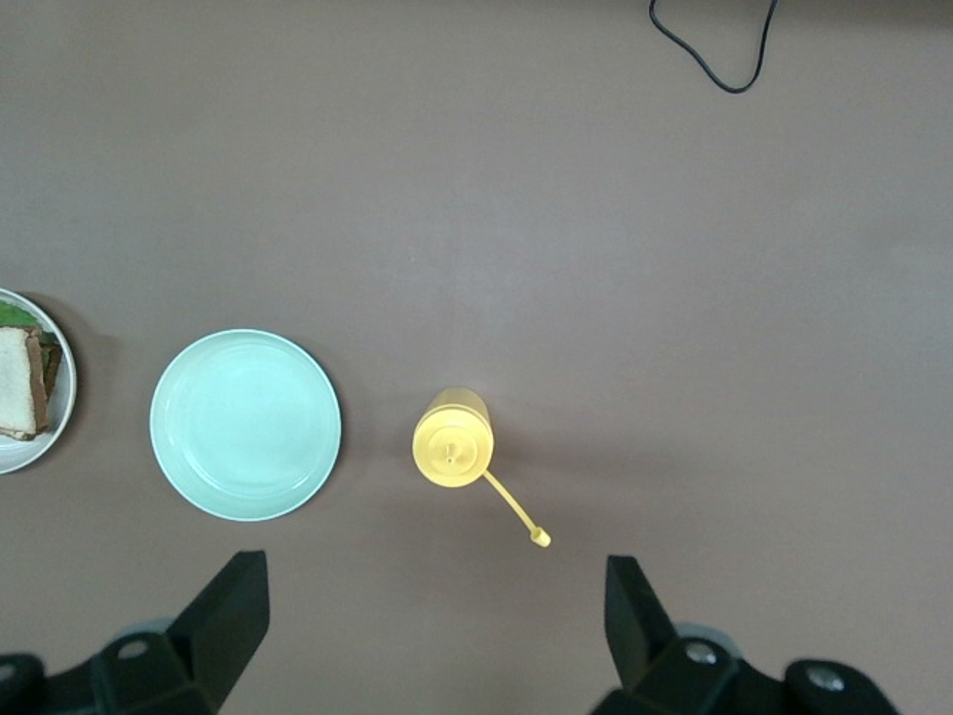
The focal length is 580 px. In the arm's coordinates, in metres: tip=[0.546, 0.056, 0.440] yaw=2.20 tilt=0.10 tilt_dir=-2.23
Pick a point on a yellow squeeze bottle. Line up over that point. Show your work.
Yellow squeeze bottle: pixel (451, 435)
Spot straight below the gripper: (473, 430)
Error right in the image ≈ -0.016 m
Error up in the image ≈ -0.003 m
Image right, in the arm's axes = (cos(yaw), sin(yaw)) = (cos(2.20), sin(2.20)) = (-0.589, 0.808)
Image up, in the arm's axes = (-sin(yaw), cos(yaw)) = (-0.808, -0.589)
Move = error right × image right + error up × image up = -0.016 × (-0.589, 0.808) + (-0.003) × (-0.808, -0.589) = (0.012, -0.011) m
New position = tip + move = (0.546, 0.056) + (0.012, -0.011) = (0.558, 0.045) m
Length of the move = √(0.012² + (-0.011)²) = 0.016 m
Already lined up (within 0.02 m)? 0.016 < 0.02, so yes
